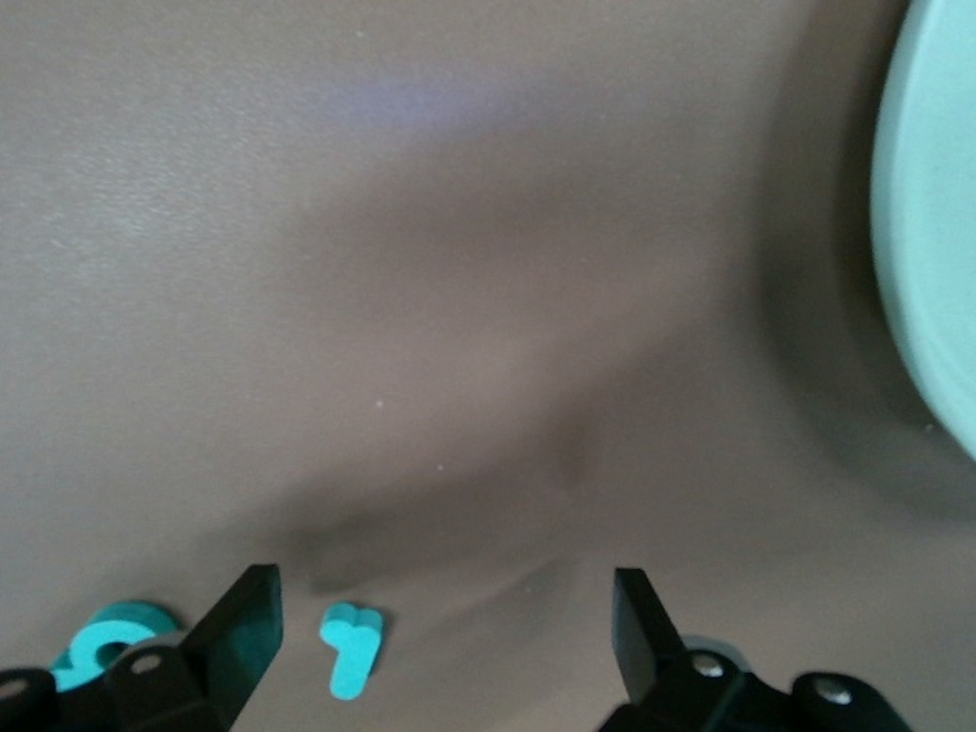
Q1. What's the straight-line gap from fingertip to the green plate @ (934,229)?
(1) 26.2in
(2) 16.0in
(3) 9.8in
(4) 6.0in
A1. 4

